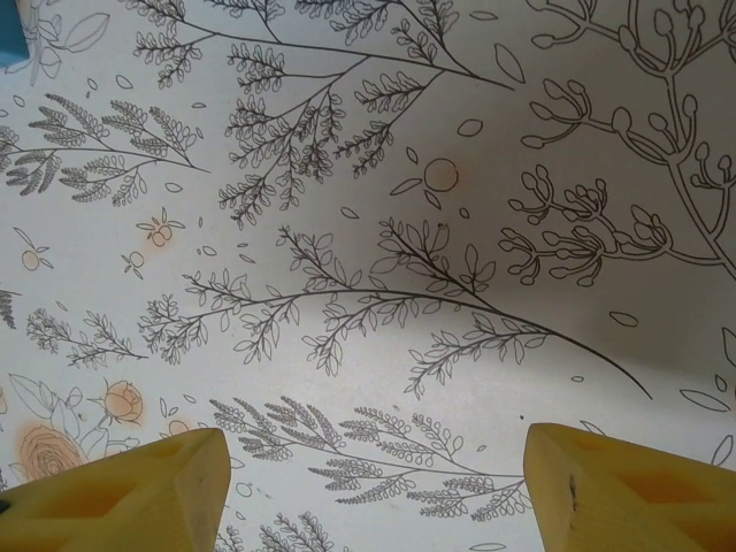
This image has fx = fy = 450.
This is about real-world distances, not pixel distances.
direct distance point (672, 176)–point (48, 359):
8.7 in.
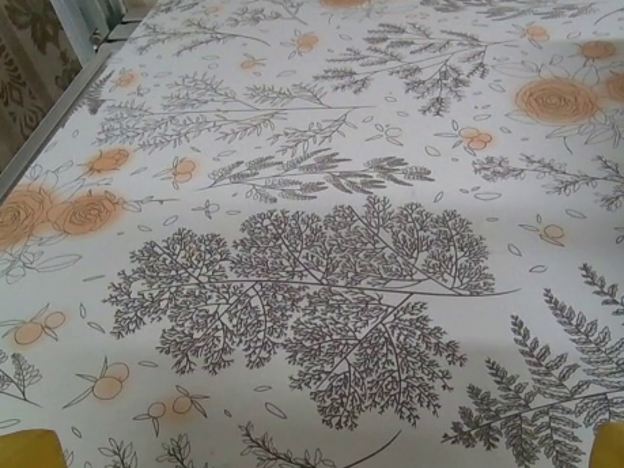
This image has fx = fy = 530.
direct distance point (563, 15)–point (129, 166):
10.8 in.
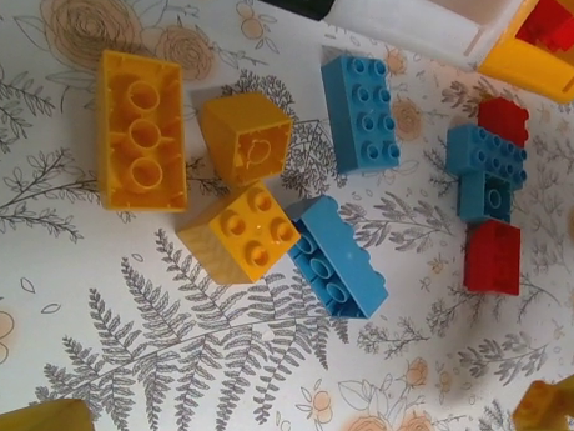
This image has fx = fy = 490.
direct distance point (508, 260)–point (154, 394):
9.4 in.
